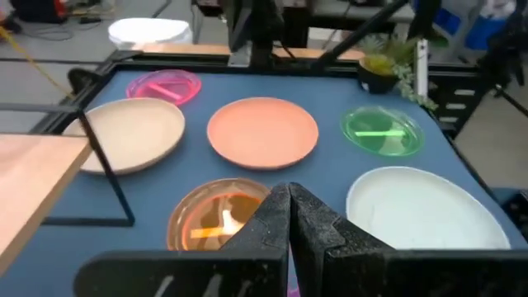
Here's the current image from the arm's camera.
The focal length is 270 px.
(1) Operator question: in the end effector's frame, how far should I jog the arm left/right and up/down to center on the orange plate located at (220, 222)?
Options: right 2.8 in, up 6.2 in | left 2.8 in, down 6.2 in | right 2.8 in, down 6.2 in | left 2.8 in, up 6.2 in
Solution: left 2.8 in, down 6.2 in
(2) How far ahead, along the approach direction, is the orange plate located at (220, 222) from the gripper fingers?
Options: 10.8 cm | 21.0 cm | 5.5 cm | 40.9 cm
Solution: 21.0 cm
